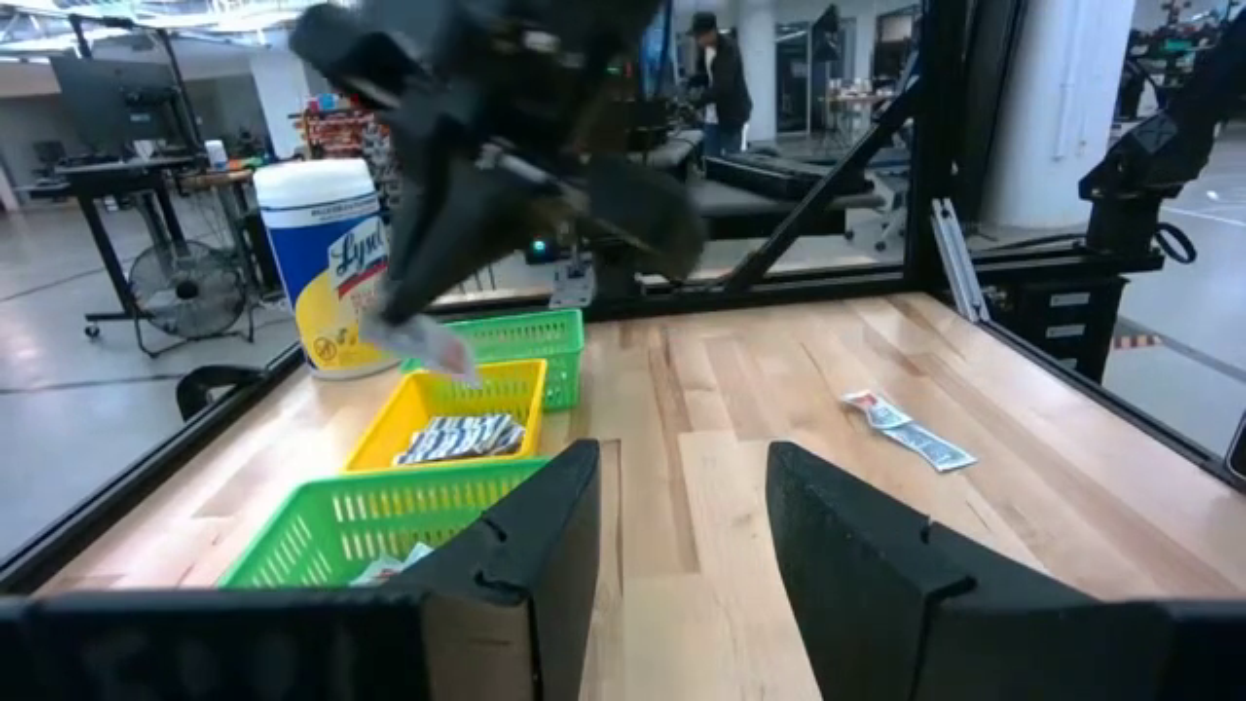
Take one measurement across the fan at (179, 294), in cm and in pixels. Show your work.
True size ≈ 53.7 cm
Endpoints: (137, 305), (241, 279)
Size in pixels = √((241 - 137)² + (305 - 279)²) = 107 px
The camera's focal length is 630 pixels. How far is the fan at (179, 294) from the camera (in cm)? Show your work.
Depth = focal length × true size / size in pixels = 630 × 53.7 / 107 = 316.2 cm
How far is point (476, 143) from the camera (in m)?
0.237
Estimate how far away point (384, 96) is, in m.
0.243
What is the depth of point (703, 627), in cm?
34.2
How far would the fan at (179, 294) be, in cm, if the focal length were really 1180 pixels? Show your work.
Depth = focal length × true size / size in pixels = 1180 × 53.7 / 107 = 592.2 cm
